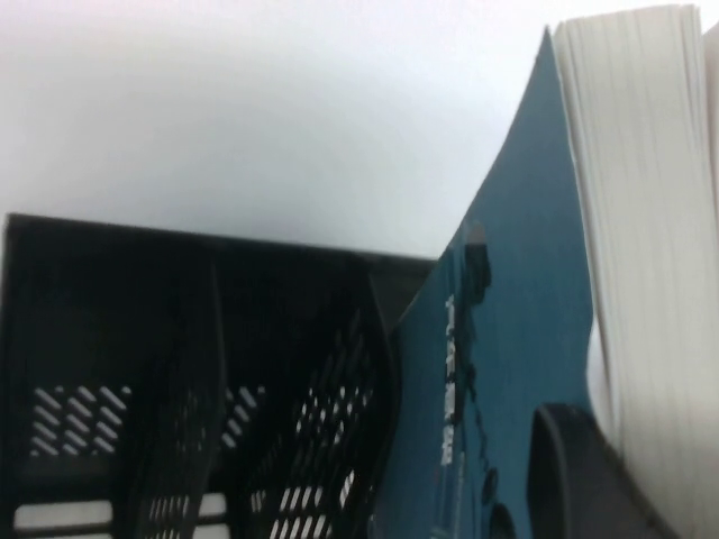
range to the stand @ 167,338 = 37 cm
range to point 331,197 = 32 cm
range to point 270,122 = 28 cm
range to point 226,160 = 29 cm
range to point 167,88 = 26 cm
